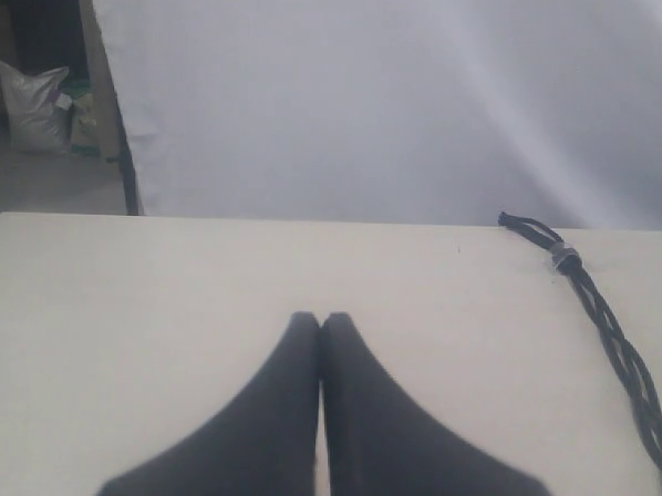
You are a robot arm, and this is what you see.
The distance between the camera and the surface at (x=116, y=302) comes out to fifty-one centimetres.
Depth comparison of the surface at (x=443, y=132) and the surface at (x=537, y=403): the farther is the surface at (x=443, y=132).
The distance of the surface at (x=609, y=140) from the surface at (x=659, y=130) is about eight centimetres.
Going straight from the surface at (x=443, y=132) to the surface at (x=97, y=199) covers two hundred five centimetres.
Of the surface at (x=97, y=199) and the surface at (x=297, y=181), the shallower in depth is the surface at (x=297, y=181).
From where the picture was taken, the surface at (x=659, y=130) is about eighty-seven centimetres away.
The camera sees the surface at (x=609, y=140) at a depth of eighty-eight centimetres.
